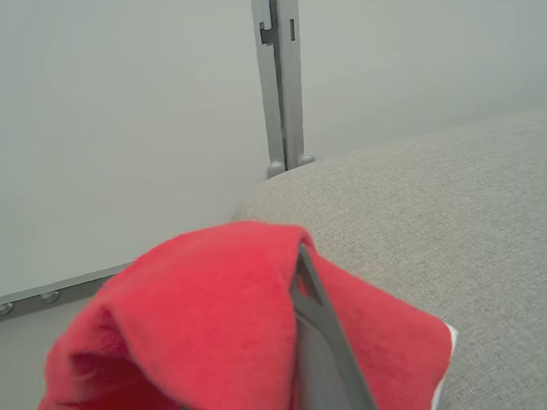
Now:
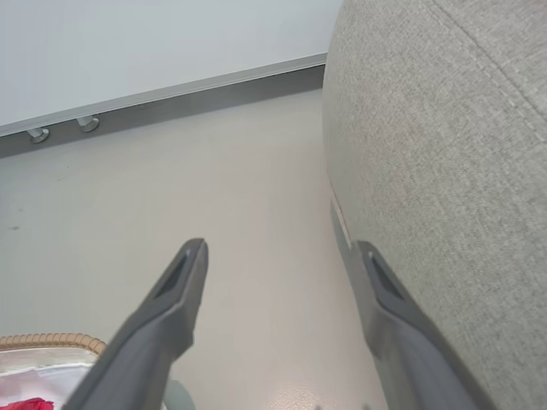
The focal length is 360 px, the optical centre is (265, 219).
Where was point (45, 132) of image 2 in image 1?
[9, 306]
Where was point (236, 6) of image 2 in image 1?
[172, 210]
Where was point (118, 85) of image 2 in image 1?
[81, 266]
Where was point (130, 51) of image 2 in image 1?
[94, 242]
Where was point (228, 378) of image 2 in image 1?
out of view
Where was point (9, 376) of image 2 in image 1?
out of view
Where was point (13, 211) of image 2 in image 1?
out of view
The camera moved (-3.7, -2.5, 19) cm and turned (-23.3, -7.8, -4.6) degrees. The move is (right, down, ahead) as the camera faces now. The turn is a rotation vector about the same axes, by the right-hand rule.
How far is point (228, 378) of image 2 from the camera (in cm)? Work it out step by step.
Match in image 1: out of view, so can't triangulate
Depth ~ 40.5 cm
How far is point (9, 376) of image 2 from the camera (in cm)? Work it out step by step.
Match in image 1: out of view, so can't triangulate
Depth ~ 33.5 cm
